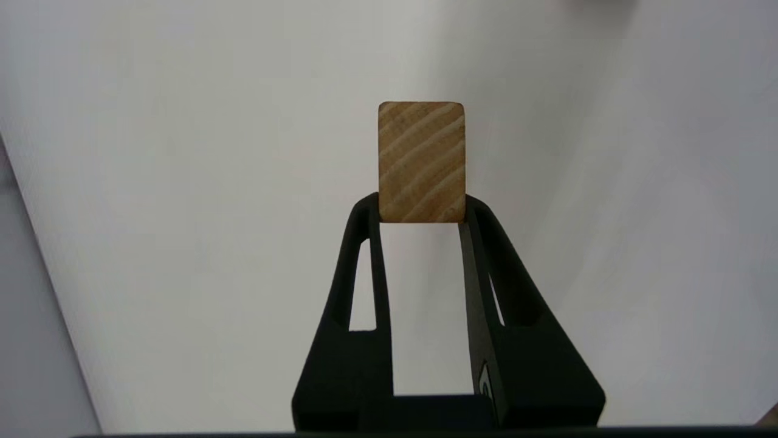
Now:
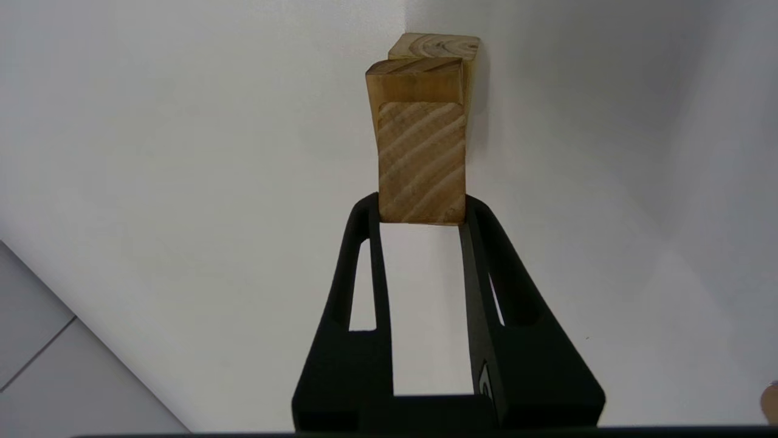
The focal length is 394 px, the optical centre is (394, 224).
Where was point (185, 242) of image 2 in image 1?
[247, 67]
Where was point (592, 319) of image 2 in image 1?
[671, 211]
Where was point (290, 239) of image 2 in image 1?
[384, 75]
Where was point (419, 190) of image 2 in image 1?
moved
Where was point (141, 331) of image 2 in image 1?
[108, 213]
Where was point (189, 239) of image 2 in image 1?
[254, 64]
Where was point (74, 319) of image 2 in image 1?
[12, 188]
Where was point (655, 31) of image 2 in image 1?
out of view
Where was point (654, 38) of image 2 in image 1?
out of view
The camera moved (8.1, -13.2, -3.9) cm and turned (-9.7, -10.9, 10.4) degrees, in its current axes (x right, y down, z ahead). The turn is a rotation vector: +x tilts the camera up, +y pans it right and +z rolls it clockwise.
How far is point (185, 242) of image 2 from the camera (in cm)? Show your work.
In image 1: (247, 67)
Lens distortion: small
With the camera's turn undone = (247, 67) rotated by (9.7, 10.9, -10.4) degrees = (288, 20)
Shift in y = 20 - 242 = -222 px
Pixels from centre = 20 - 224 = -204 px
Depth = (focal length · move down - pixels from centre · move ahead) / shift = (394 · (-13.2) - (-204) · (-3.9)) / (-222) = (-5200.8 - 795.6) / (-222) = -5996.4 / (-222) = 27.0 cm
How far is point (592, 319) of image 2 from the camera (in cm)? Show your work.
In image 1: (671, 211)
Lens distortion: small
With the camera's turn undone = (671, 211) rotated by (9.7, 10.9, -10.4) degrees = (799, 66)
Shift in y = 66 - 319 = -253 px
Pixels from centre = 66 - 224 = -158 px
Depth = (focal length · move down - pixels from centre · move ahead) / shift = (394 · (-13.2) - (-158) · (-3.9)) / (-253) = (-5200.8 - 616.2) / (-253) = -5817 / (-253) = 23.0 cm
